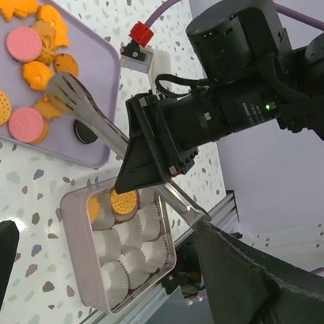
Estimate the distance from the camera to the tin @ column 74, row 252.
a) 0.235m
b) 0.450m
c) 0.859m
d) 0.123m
b)
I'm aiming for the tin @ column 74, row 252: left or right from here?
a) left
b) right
a)
